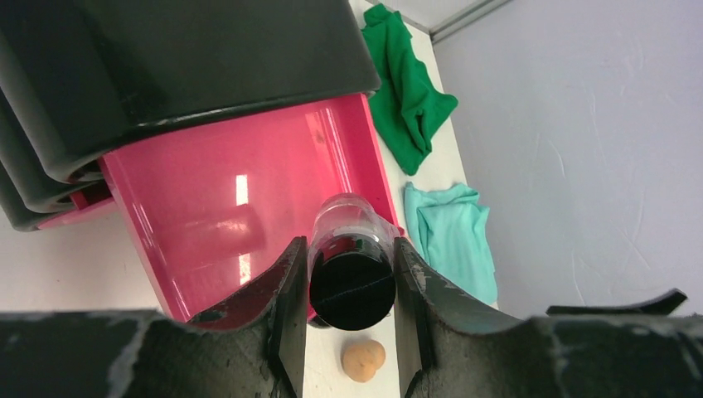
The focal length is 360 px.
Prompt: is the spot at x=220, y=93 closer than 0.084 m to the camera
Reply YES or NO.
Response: NO.

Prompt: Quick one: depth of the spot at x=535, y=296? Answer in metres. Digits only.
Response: 0.738

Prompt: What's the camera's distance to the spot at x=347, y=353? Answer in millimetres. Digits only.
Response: 384

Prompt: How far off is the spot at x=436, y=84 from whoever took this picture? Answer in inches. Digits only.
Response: 28.6

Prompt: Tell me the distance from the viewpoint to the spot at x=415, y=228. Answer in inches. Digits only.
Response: 21.1

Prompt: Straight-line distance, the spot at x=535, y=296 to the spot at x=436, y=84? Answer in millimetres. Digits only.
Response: 481

